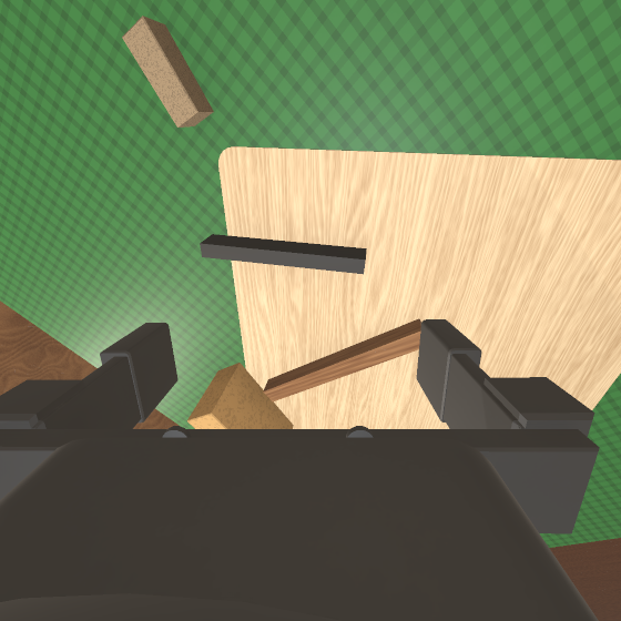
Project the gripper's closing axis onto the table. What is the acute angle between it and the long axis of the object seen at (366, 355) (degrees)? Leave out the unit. 33
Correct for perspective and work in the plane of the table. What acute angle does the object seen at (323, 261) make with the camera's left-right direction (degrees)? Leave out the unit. 1
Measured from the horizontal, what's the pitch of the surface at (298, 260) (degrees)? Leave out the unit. 1
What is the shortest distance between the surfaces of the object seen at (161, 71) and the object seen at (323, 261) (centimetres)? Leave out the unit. 7.8
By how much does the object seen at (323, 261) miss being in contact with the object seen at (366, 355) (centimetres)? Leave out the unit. 6.9
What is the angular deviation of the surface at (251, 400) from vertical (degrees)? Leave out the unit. 0
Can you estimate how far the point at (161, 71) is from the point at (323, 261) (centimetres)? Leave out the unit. 15.2
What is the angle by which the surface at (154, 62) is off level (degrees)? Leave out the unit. 0
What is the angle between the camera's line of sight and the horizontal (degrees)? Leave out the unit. 56
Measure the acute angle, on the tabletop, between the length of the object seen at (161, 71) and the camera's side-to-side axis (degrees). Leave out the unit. 62
